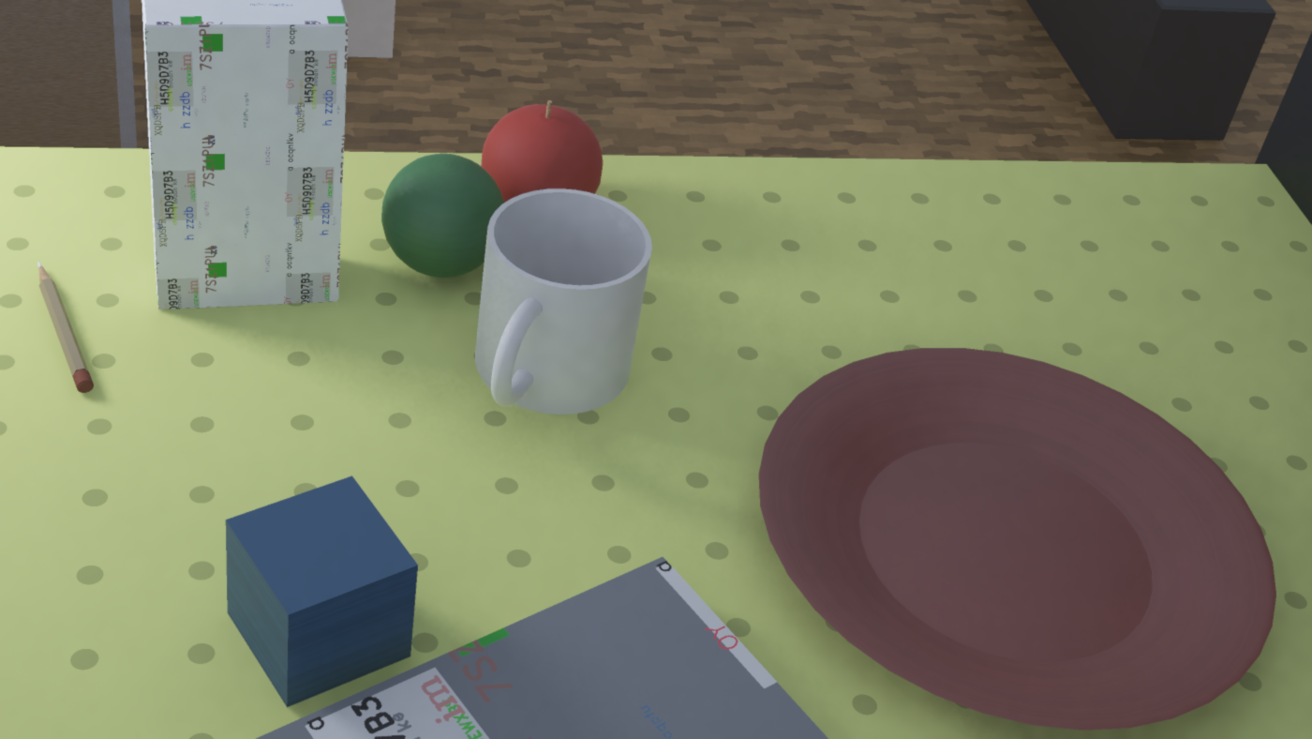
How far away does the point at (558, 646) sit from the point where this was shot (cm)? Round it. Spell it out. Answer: seventy-eight centimetres
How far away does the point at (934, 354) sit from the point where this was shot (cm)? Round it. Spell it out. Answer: ninety-six centimetres
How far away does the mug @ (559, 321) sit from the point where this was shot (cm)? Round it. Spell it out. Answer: eighty-seven centimetres
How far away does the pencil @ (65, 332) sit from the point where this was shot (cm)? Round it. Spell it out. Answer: ninety centimetres
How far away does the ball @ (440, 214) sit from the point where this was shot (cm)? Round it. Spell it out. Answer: ninety-four centimetres
